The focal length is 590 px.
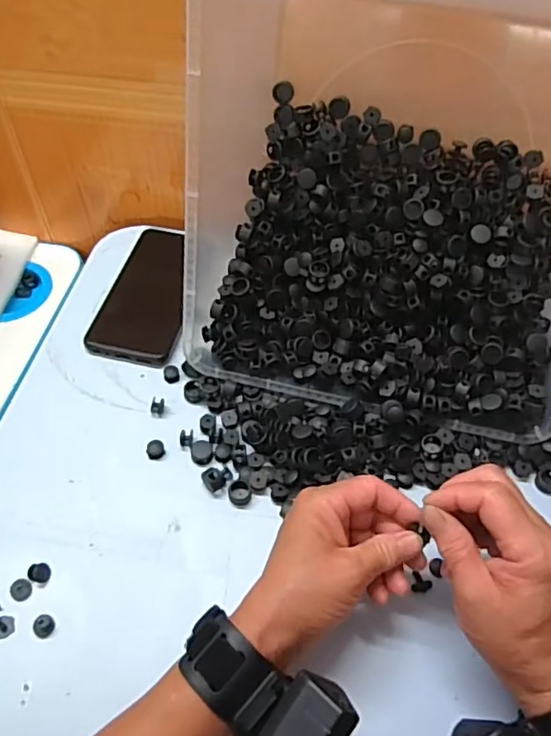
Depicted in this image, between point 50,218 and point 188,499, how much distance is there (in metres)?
0.420

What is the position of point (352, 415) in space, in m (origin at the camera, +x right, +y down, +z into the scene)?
(0.061, 0.037, 0.462)

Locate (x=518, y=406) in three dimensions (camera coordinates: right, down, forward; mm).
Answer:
(184, 29, 443)

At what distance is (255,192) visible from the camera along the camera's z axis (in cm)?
50.3

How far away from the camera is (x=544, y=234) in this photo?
18.40 inches

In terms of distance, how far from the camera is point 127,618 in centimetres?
38.3

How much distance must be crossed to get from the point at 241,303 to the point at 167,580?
0.224 m

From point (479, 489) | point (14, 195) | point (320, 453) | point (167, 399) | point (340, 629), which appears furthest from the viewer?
point (14, 195)

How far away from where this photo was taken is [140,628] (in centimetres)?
37.9

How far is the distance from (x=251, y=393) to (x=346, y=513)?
0.164 metres

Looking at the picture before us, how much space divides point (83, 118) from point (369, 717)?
0.572 meters

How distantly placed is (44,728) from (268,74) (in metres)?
0.484

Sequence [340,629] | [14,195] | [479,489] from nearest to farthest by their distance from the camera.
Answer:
1. [479,489]
2. [340,629]
3. [14,195]

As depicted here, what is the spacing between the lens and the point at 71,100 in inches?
22.49

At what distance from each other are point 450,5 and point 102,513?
18.23 inches

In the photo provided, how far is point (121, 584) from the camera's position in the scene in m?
0.397

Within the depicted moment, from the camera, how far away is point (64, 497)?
430mm

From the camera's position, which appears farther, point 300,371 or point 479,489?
point 300,371

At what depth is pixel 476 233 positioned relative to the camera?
1.577ft

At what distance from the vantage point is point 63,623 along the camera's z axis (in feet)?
1.248

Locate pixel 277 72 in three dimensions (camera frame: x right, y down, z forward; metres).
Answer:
(0.002, -0.241, 0.478)

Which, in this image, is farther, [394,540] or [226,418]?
[226,418]

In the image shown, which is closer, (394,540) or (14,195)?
(394,540)
